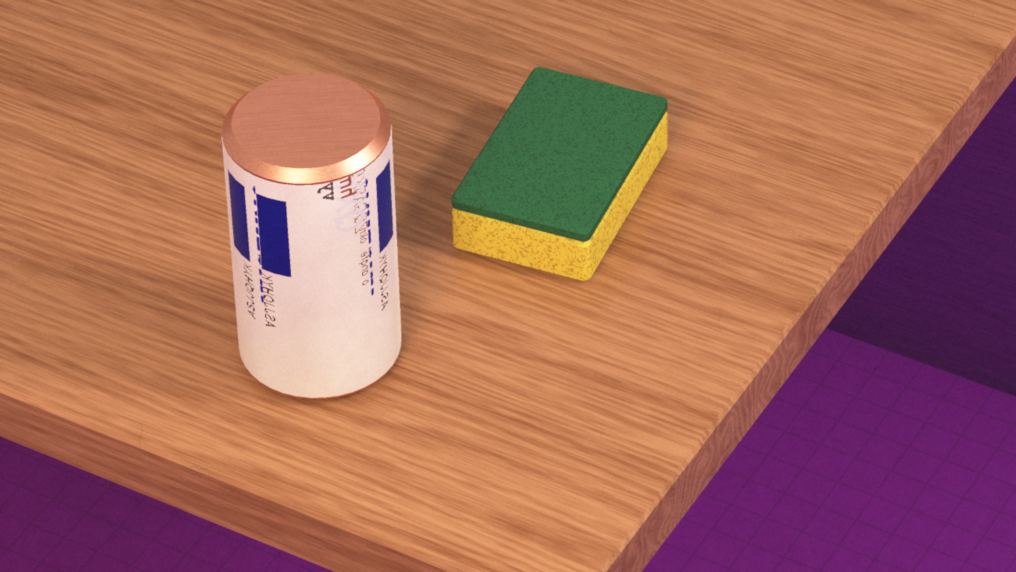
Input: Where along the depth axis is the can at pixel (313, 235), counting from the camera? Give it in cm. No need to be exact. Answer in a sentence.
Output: Relative to the camera, the can at pixel (313, 235) sits at a depth of 164 centimetres.
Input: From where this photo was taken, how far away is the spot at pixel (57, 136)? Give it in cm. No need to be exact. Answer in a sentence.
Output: The estimated depth of the spot at pixel (57, 136) from the camera is 183 centimetres.
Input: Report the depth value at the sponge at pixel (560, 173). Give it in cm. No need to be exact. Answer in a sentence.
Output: The depth at the sponge at pixel (560, 173) is 177 centimetres.
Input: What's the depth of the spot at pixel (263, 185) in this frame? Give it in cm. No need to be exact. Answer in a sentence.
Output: The spot at pixel (263, 185) lies at roughly 163 centimetres from the camera.
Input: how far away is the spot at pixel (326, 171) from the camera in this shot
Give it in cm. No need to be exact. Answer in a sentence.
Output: The distance from the camera to the spot at pixel (326, 171) is 163 centimetres.
